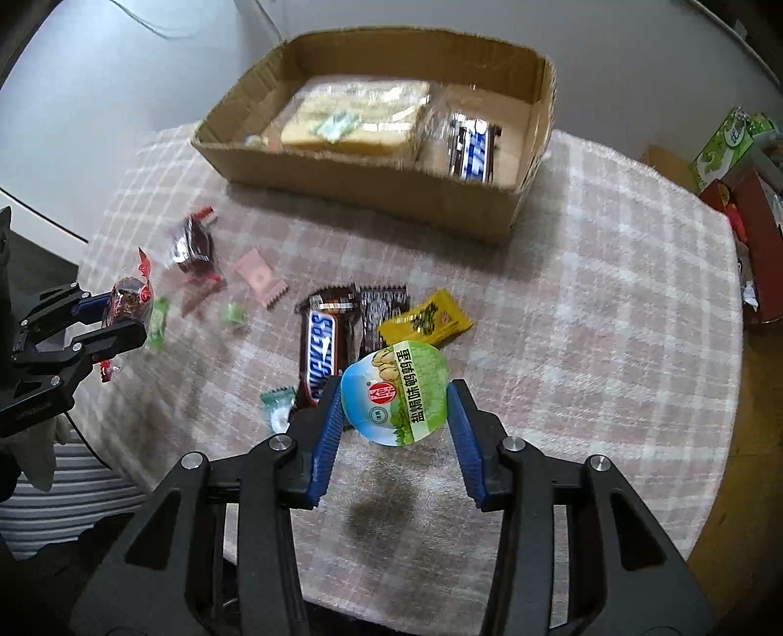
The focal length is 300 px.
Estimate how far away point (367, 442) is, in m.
0.16
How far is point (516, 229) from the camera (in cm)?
18.5
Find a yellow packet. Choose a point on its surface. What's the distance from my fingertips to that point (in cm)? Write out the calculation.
Where the fingertips would meet: pixel (395, 392), depth ≈ 12.9 cm
Yellow packet: pixel (426, 321), depth ≈ 16.7 cm
Forward = object depth - fingertip depth = 16.7 - 12.9 = 3.8 cm
Right of the fingertips ≈ 1.7 cm
Down from the fingertips ≈ -3.0 cm
Distance = sqrt(forward^2 + right^2 + down^2) = sqrt(3.8^2 + 1.7^2 + (-3.0)^2) = 5.1 cm
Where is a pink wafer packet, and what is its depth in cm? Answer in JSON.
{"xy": [259, 276], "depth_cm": 20.2}
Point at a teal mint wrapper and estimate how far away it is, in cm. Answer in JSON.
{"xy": [276, 408], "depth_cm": 17.2}
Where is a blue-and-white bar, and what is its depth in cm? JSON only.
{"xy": [472, 146], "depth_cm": 17.1}
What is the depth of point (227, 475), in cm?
6.4
